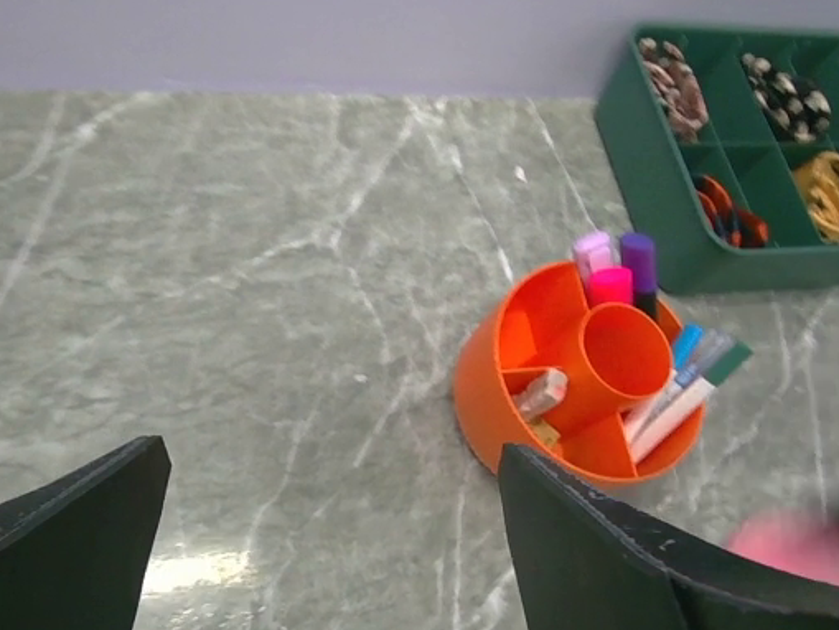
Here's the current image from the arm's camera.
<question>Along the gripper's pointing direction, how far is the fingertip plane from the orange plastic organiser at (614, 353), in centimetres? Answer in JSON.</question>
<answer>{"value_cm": 20.0}</answer>
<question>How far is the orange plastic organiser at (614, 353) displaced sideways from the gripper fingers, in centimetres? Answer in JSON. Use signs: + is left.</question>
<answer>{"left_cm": -17.0}</answer>
